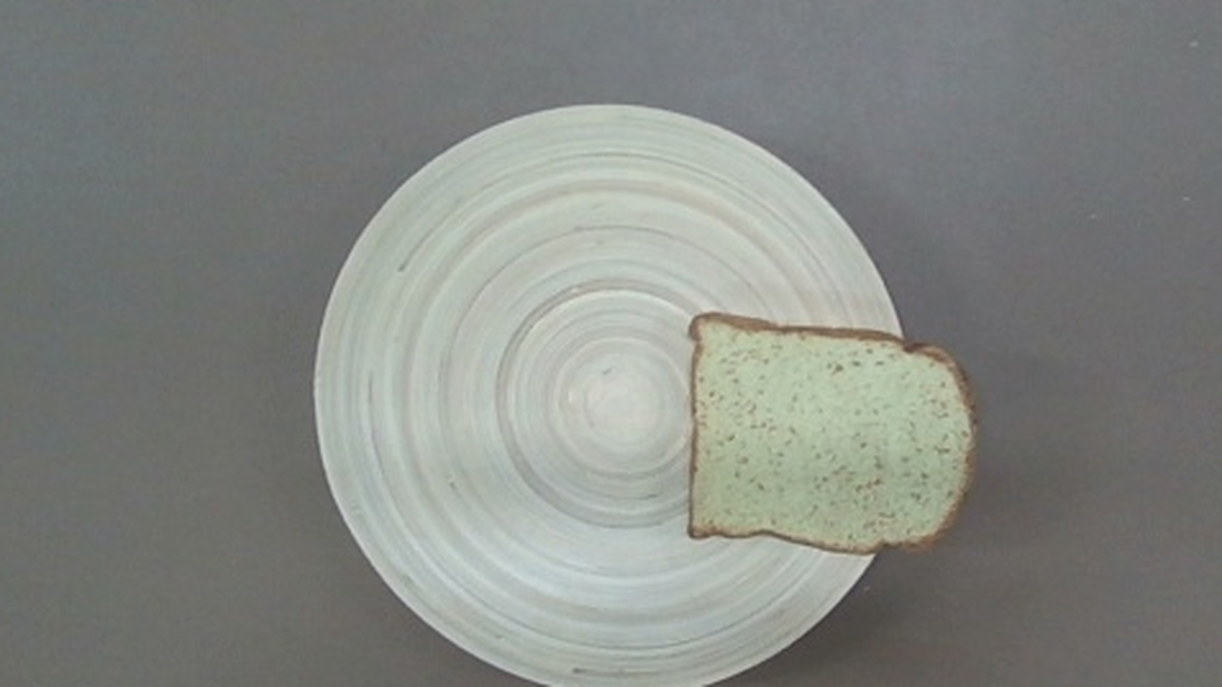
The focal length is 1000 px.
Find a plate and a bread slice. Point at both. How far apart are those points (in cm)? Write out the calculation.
Plate: pixel (503, 344), depth: about 51.5 cm
Bread slice: pixel (833, 434), depth: about 48.3 cm
Difference across the image: about 17.5 cm
Depth difference = 51.5 - 48.3 = 3.2 cm
Distance = sqrt(difference across the image^2 + depth difference^2) = sqrt(17.5^2 + 3.2^2) = 17.8 cm
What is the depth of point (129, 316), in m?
0.526
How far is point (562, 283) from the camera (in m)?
0.507
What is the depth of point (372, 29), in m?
0.495
